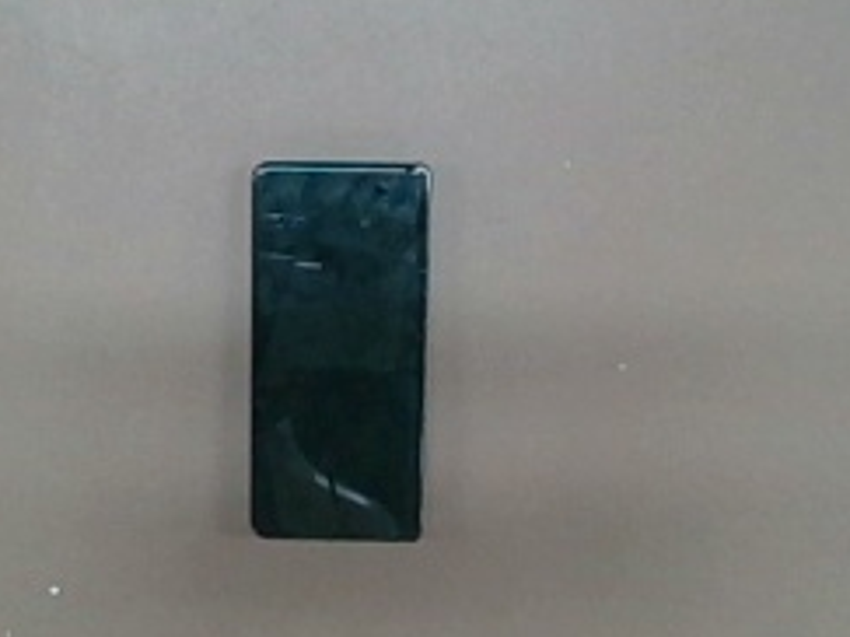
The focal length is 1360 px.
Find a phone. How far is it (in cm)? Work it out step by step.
Position in the image: (337, 225)
Endpoints: (341, 166), (341, 537)
Span in the image = 537 − 166 = 371 px
Physical span ≈ 15.4 cm
Distance = focal length × physical span ÷ span in the image = 1360 × 15.4 ÷ 371 = 56.5 cm
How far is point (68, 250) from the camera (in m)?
0.558
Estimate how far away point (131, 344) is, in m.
0.564
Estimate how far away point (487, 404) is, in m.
0.568
